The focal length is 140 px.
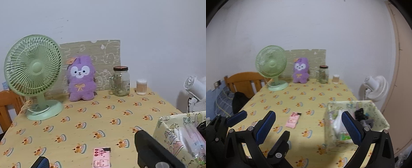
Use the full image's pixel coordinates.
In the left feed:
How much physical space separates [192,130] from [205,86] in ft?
2.091

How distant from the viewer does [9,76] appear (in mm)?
376

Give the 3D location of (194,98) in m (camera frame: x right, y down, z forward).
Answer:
(0.573, 0.058, 0.727)

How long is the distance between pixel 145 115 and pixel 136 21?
1.733 feet

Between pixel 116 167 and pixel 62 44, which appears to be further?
pixel 62 44

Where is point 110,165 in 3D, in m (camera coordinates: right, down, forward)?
(0.017, 0.180, 0.268)

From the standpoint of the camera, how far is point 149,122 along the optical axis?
0.434 m

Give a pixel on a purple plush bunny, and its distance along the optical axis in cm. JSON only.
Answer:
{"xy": [81, 80], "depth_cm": 63.3}

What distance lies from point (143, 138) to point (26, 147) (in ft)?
1.280

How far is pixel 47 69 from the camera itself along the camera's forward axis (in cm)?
45.5

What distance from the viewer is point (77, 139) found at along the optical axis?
371 mm

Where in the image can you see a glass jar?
(120, 81)

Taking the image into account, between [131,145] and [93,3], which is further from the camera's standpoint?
[93,3]

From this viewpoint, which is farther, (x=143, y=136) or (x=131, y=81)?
(x=131, y=81)

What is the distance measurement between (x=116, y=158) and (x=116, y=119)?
7.23 inches

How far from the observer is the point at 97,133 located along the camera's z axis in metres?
0.390

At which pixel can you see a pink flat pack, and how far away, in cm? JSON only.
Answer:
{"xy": [101, 162], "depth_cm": 26.8}

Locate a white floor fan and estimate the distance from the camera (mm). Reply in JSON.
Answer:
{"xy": [205, 94], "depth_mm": 683}

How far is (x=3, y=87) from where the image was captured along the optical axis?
25.44 inches

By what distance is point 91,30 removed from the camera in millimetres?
684

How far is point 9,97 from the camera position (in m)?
0.642

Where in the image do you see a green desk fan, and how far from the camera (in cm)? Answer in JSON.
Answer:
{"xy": [34, 74], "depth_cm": 41.1}

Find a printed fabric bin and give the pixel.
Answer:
(171, 129)
